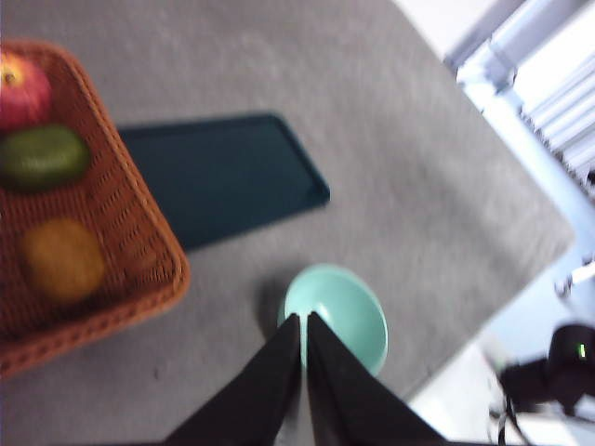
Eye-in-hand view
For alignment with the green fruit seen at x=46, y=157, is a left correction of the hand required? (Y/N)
Y.
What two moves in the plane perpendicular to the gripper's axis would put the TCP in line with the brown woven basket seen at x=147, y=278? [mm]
Shift 139 millimetres left and 103 millimetres down.
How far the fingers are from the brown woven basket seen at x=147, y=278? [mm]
Close to 284 millimetres.
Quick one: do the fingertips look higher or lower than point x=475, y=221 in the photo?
The fingertips are lower in the photo.
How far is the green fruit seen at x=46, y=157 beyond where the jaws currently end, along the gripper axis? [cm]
24.6 centimetres ahead.
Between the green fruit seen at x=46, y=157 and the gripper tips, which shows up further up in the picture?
In the picture, the green fruit seen at x=46, y=157 appears further up.
